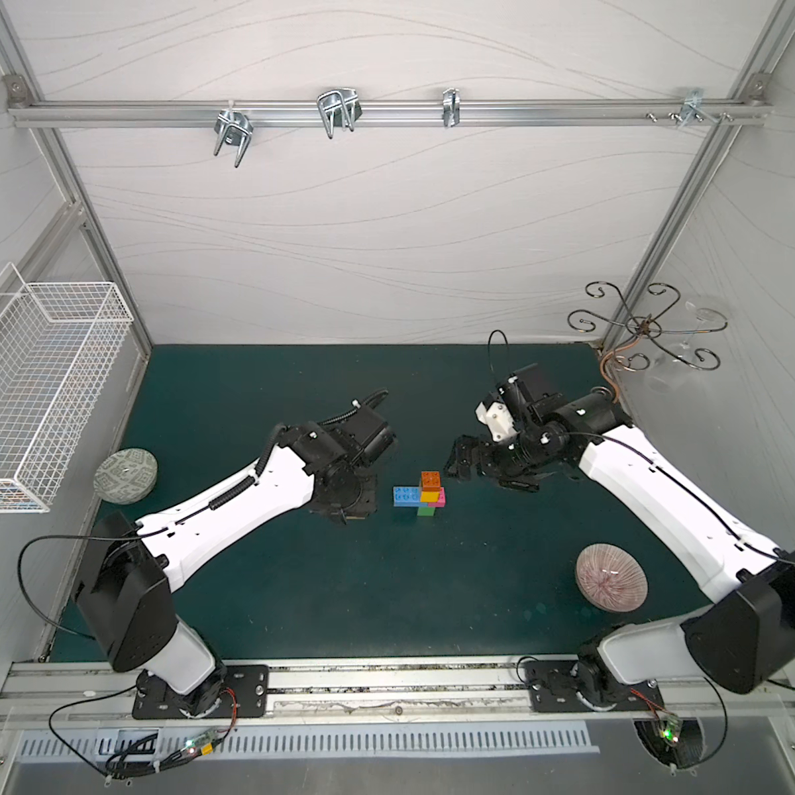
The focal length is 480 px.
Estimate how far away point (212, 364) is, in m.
1.202
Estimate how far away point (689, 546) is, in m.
0.460
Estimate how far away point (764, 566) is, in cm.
42.5
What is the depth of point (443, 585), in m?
0.855
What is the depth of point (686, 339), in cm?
86.1
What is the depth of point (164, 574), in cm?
42.6
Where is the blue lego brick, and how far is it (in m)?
(401, 496), 0.907 m
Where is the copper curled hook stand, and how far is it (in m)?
(653, 323), 0.830 m
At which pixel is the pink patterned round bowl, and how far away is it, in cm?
(609, 576), 85.0 cm
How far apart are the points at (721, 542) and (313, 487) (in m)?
0.401
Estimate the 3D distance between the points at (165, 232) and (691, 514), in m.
1.022
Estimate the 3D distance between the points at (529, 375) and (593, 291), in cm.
36.5
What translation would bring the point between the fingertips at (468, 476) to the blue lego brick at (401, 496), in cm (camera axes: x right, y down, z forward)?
-10.2, 5.7, 11.1
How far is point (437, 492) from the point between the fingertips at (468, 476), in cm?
9.4
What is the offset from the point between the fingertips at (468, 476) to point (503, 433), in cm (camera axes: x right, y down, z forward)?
3.7, -7.7, -7.0
